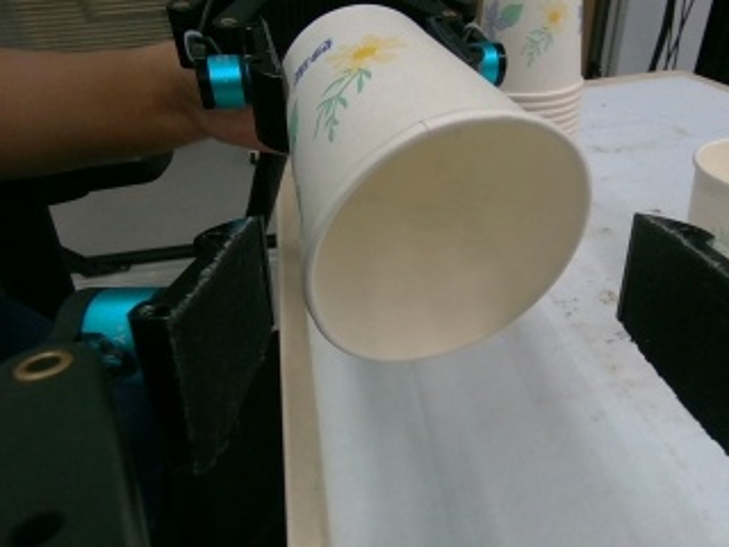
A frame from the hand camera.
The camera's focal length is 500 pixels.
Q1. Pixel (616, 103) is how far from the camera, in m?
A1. 0.537m

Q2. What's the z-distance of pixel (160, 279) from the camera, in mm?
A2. 1489mm

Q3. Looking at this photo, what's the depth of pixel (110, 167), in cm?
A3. 41.2cm

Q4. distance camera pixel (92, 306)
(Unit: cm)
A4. 8.6cm

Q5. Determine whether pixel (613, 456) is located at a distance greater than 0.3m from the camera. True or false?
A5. false

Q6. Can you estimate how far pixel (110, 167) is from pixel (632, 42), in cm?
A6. 192.6cm

